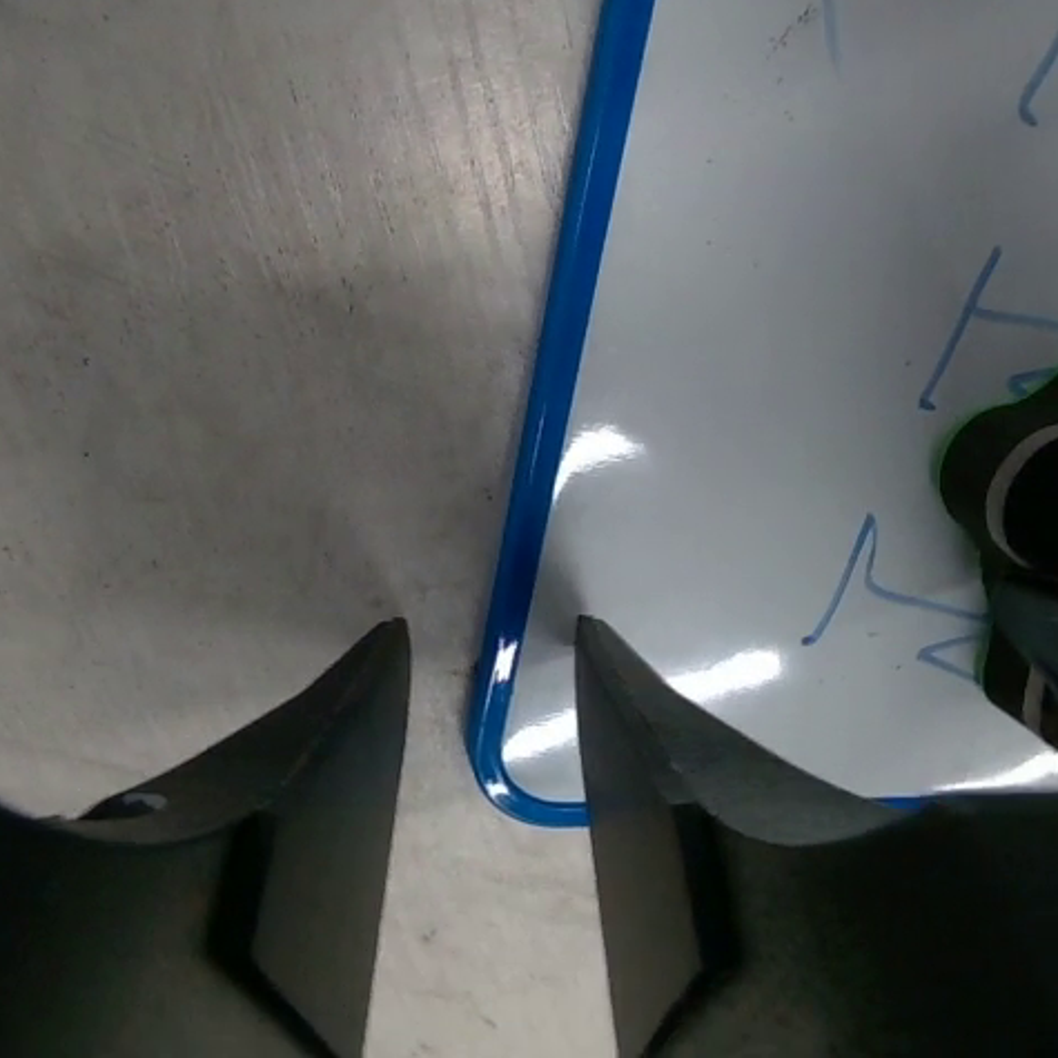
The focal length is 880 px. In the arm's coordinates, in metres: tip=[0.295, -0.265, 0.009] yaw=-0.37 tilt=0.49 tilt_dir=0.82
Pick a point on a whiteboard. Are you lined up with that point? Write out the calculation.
Whiteboard: pixel (900, 199)
Where the gripper would land: (450, 626)
Error right in the image ≈ 0.072 m
Error up in the image ≈ 0.071 m
Image right, in the arm's axes = (cos(yaw), sin(yaw)) = (cos(-0.37), sin(-0.37)) = (0.932, -0.362)
Image up, in the arm's axes = (-sin(yaw), cos(yaw)) = (0.362, 0.932)
Move = error right × image right + error up × image up = 0.072 × (0.932, -0.362) + 0.071 × (0.362, 0.932) = (0.093, 0.040) m
Target = tip + move = (0.295, -0.265) + (0.093, 0.040) = (0.388, -0.225) m
Length of the move = √(0.093² + 0.040²) = 0.101 m
Lined up (within 0.02 m)? 0.101 ≥ 0.02, so no
